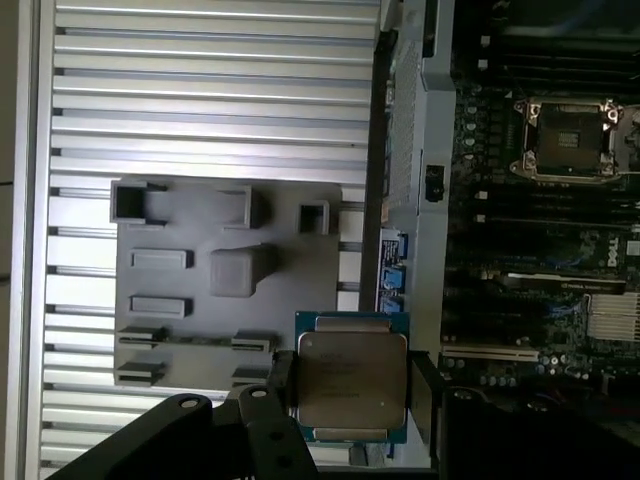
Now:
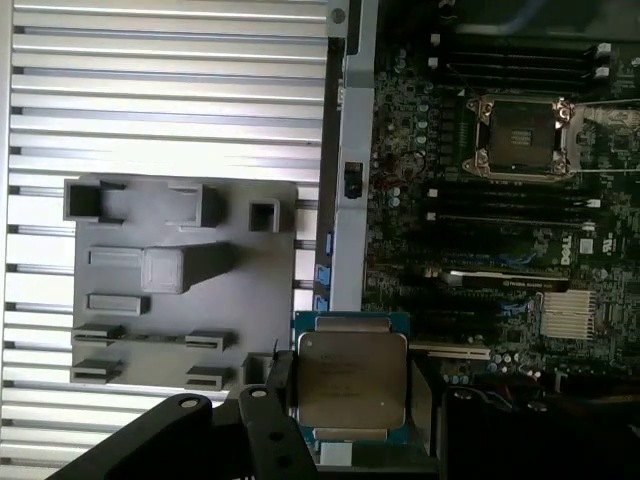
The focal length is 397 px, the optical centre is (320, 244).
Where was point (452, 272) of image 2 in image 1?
[510, 274]
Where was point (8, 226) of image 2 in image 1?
[48, 228]
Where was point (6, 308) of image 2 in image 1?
[46, 310]
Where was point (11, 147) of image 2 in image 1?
[52, 148]
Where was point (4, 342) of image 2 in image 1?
[44, 344]
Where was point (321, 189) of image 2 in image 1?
[368, 191]
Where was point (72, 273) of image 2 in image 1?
[114, 275]
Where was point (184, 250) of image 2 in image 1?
[252, 253]
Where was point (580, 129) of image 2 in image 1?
[628, 131]
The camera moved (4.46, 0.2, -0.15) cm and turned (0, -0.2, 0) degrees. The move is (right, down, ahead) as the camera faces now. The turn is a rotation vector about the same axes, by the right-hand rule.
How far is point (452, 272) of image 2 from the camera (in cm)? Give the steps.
In image 1: (510, 274)
Lens distortion: small
With the camera's turn undone = (510, 274) rotated by (0, 0.2, 0) degrees = (512, 274)
Shift in x = 512 - 452 = 60 px
Pixels from centre = 512 - 320 = 192 px
Depth = (focal length * move right - pixels from centre * move ahead) / shift = (397 * 4.46 - 192 * (-0.15)) / 60 = (1770.62 - (-28.8)) / 60 = 1799.42 / 60 = 30.0 cm
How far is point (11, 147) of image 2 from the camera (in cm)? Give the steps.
In image 1: (52, 148)
Lens distortion: small
With the camera's turn undone = (52, 148) rotated by (0, 0.2, 0) degrees = (54, 148)
Shift in x = 54 - 11 = 43 px
Pixels from centre = 54 - 320 = -266 px
Depth = (focal length * move right - pixels from centre * move ahead) / shift = (397 * 4.46 - (-266) * (-0.15)) / 43 = (1770.62 - 39.9) / 43 = 1730.72 / 43 = 40.2 cm
